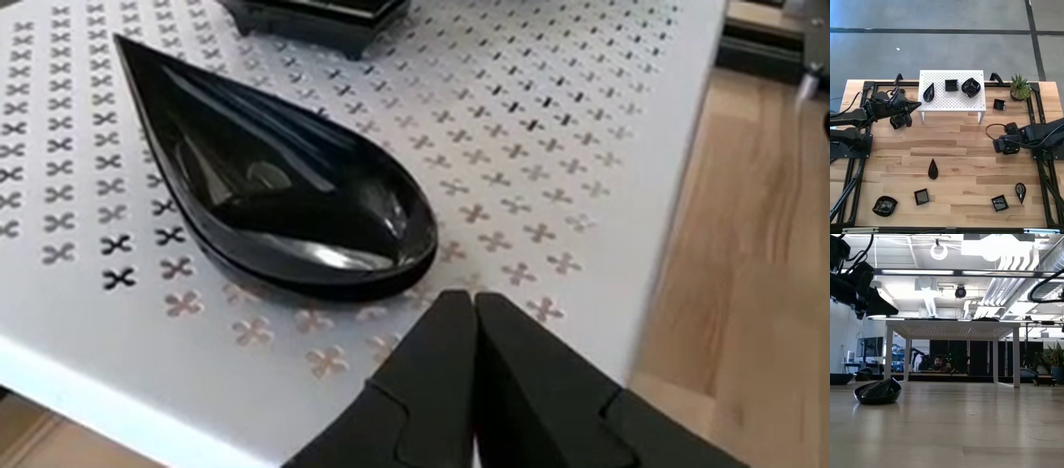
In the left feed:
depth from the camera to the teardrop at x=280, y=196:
16.3 centimeters
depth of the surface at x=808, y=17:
68.4 centimeters
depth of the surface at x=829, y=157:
52.2 centimeters
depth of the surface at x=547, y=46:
26.0 centimeters
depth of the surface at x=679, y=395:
34.2 centimeters
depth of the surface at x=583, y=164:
19.8 centimeters
